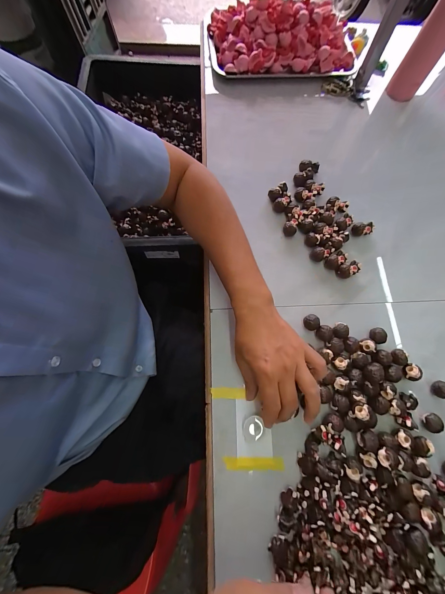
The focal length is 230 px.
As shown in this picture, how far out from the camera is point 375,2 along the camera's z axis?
4.375 feet

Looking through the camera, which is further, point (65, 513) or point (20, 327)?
point (65, 513)

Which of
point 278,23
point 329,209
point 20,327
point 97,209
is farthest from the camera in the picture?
point 278,23

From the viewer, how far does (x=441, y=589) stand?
0.270 m

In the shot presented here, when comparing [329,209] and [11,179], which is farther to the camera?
[329,209]

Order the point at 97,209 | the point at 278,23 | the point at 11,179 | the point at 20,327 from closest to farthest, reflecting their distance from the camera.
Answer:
1. the point at 11,179
2. the point at 20,327
3. the point at 97,209
4. the point at 278,23

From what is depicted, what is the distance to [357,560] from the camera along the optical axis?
273 millimetres

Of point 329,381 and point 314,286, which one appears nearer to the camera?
point 329,381

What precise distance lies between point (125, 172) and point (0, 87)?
10.9 cm

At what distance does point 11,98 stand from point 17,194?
70mm

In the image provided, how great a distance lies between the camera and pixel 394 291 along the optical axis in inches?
16.28

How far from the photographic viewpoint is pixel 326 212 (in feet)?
1.356

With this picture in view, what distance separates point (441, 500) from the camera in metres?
0.294

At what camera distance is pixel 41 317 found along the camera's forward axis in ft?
0.782

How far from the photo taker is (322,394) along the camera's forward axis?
331 millimetres

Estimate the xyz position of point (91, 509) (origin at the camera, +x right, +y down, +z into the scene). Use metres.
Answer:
(-0.277, 0.454, 0.533)

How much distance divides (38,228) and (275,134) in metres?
0.502

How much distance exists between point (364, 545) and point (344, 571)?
3.9 cm

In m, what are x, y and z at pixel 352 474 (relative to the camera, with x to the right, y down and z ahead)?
(0.173, 0.232, 0.300)

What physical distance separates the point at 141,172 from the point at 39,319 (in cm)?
19.6

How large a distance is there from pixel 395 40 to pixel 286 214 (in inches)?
28.55

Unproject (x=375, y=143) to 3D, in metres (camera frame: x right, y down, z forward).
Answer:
(0.448, -0.446, 0.627)

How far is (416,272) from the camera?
0.409m
